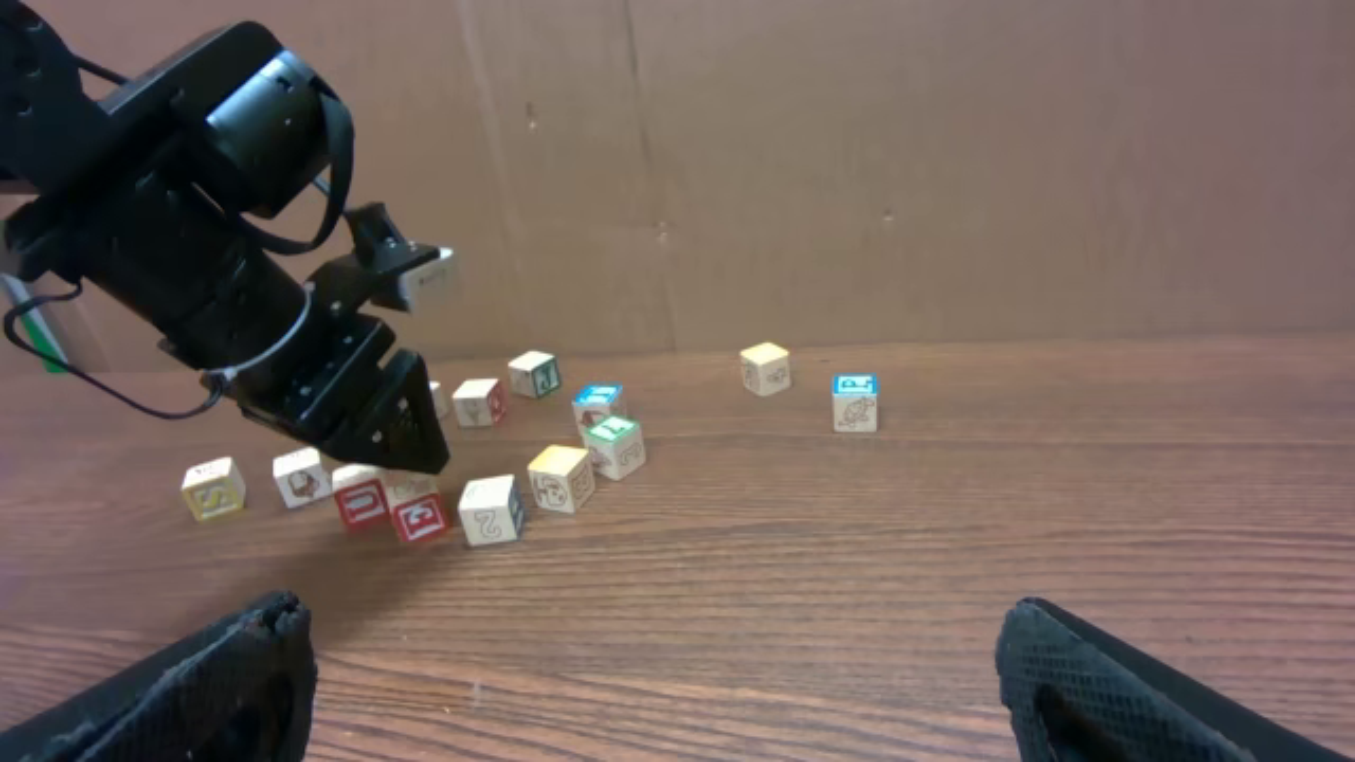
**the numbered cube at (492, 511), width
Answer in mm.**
36

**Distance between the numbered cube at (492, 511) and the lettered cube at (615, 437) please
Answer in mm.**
95

